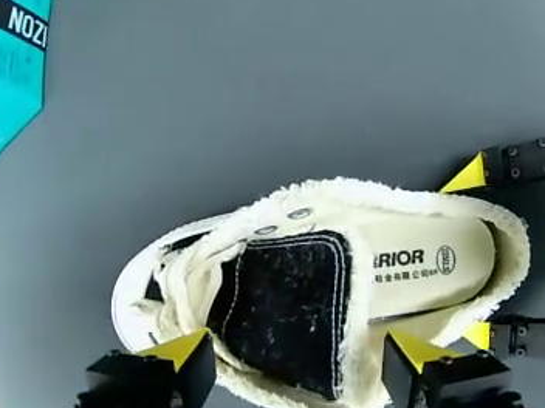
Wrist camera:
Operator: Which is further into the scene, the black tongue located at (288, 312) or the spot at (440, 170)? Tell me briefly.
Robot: My answer is the spot at (440, 170).
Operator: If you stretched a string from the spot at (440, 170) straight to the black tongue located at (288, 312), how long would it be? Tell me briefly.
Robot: 0.142 m
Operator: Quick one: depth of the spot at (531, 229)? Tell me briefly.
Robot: 0.171 m from the camera.
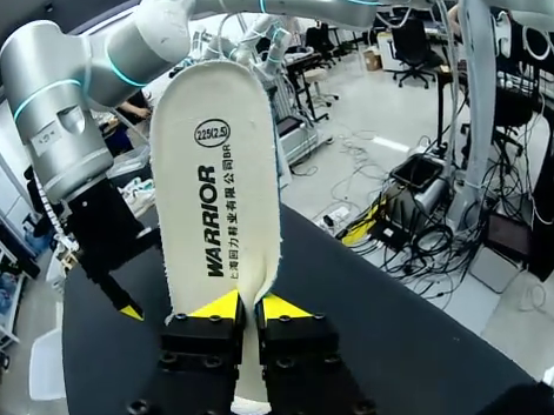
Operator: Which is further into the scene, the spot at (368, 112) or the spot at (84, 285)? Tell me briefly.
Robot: My answer is the spot at (368, 112).
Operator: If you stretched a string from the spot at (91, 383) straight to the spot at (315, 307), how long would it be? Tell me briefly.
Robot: 0.495 m
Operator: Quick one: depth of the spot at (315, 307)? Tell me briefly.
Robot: 0.364 m from the camera.
